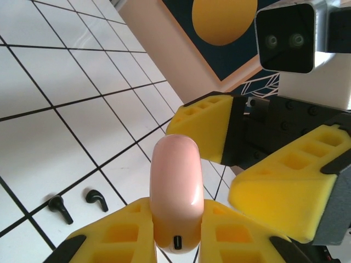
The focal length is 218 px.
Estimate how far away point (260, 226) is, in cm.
7.1
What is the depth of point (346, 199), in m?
0.095
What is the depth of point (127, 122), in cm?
38.7
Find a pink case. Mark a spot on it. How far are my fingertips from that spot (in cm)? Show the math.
Where the fingertips would meet: pixel (177, 211), depth ≈ 9.4 cm
Pink case: pixel (175, 194), depth ≈ 7.3 cm
Forward = object depth − fingertip depth = 7.3 − 9.4 = -2.1 cm
Right of the fingertips ≈ -0.1 cm
Down from the fingertips ≈ -1.3 cm
Straight-line distance = √(forward² + right² + down²) = √((-2.1)² + (-0.1)² + (-1.3)²) = 2.5 cm
